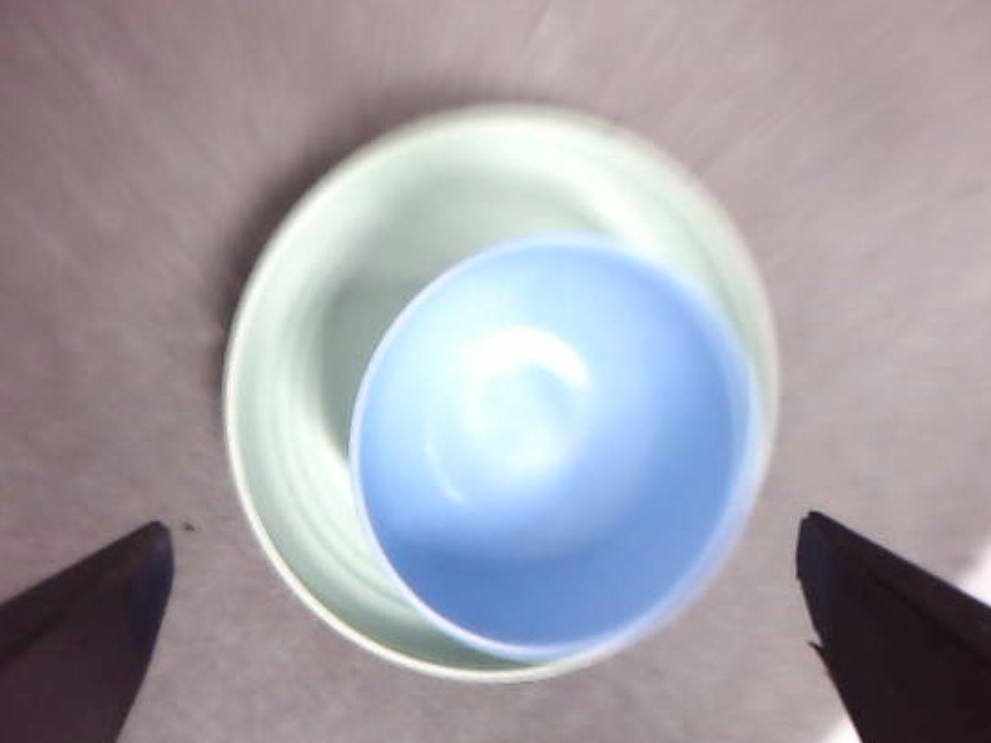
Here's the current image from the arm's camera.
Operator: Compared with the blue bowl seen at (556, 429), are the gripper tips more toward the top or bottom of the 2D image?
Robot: bottom
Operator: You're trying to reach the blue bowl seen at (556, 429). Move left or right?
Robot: right
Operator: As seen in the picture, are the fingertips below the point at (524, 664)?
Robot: no
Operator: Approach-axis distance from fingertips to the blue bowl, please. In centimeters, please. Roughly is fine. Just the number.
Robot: 19
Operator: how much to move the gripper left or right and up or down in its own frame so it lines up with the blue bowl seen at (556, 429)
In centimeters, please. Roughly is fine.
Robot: right by 3, down by 8
